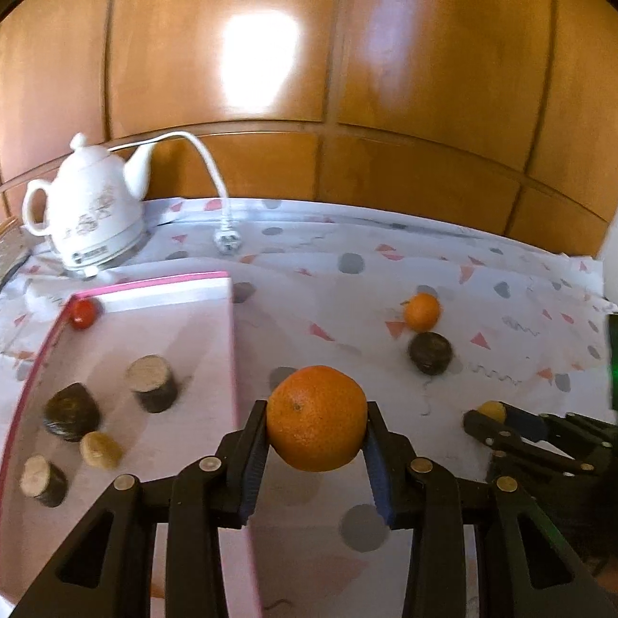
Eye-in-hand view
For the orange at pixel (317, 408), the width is 3.6 centimeters.
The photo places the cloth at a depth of 32.1 centimeters.
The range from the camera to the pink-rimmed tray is 25.3 centimeters.
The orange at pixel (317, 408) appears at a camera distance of 9.7 centimeters.
